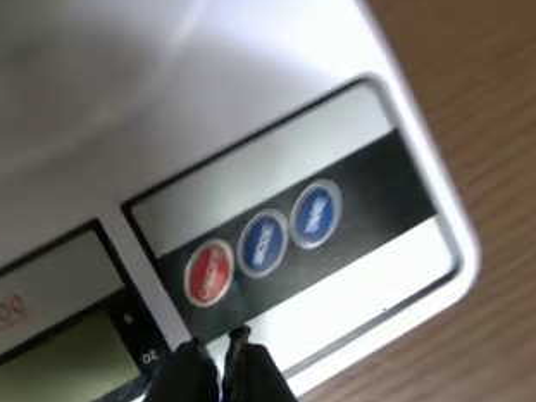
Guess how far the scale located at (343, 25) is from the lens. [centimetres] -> approx. 13.5 cm
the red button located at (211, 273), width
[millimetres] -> approx. 11 mm
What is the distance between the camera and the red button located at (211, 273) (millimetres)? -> approx. 132 mm
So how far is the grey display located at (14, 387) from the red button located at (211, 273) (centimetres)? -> approx. 5.1 cm
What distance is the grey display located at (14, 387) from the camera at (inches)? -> approx. 5.0 in
